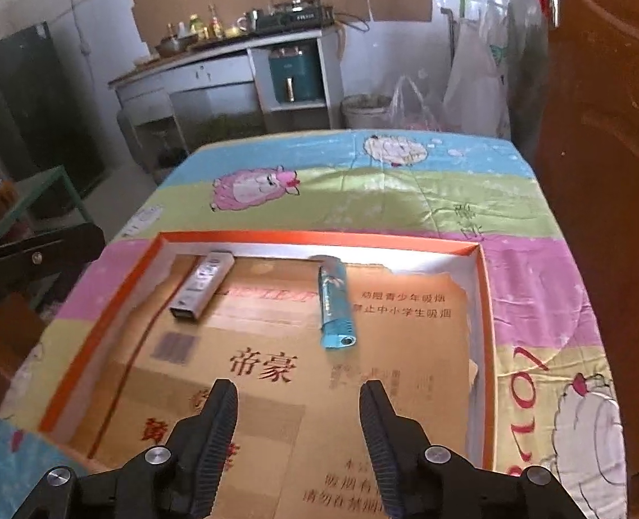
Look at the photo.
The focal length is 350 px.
* **distance between the surface at <37, 215> and the white patterned lighter @ <201, 286>:** 257.9cm
* **the surface at <531, 117> distance from the teal lighter @ <334, 302>:** 137.7cm
* **the teal lighter @ <334, 302> distance from lens:** 24.9cm
* **camera-to-colourful cartoon-sheep cloth @ <419, 183> distance:** 38.8cm
* **larger camera distance the shallow orange-rimmed box @ <485, 340> or the white patterned lighter @ <201, 286>:** the white patterned lighter
